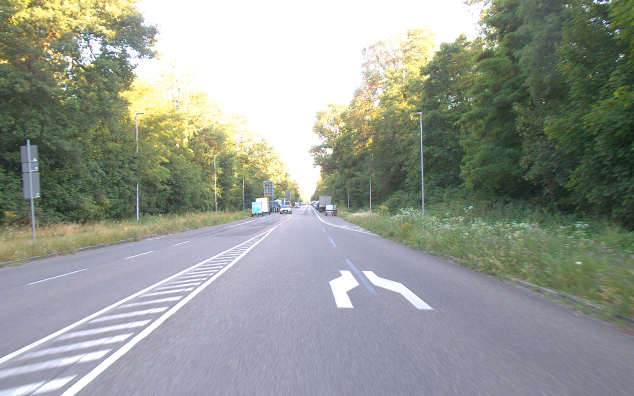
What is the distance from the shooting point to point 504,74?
93.0 ft

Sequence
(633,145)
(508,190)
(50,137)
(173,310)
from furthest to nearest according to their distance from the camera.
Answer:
(508,190)
(50,137)
(633,145)
(173,310)

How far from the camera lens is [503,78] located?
29029mm

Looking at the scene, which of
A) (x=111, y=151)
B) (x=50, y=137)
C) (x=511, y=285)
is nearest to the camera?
(x=511, y=285)

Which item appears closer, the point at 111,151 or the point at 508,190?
the point at 508,190

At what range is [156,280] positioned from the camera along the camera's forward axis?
12.6m

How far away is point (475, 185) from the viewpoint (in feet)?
113

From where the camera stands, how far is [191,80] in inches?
2734

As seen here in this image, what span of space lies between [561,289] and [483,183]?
80.3ft

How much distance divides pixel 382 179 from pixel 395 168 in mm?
2345

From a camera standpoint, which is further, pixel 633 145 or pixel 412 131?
pixel 412 131

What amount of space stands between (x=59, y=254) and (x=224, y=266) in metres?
9.74

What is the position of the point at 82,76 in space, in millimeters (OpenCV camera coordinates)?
(-12522, -6195, 30649)

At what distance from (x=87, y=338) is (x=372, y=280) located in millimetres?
6829

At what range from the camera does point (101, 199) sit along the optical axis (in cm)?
3877

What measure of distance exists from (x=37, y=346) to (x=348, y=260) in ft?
37.2

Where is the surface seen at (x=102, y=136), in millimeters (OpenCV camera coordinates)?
(-15320, -4172, 40951)

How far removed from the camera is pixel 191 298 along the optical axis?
383 inches

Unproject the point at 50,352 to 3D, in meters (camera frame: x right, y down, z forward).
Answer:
(-2.89, 1.59, 6.22)

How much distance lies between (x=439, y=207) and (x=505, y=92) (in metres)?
18.1

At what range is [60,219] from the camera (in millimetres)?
34830

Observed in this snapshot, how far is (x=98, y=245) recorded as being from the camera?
25.1 m

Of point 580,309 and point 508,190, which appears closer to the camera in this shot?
point 580,309
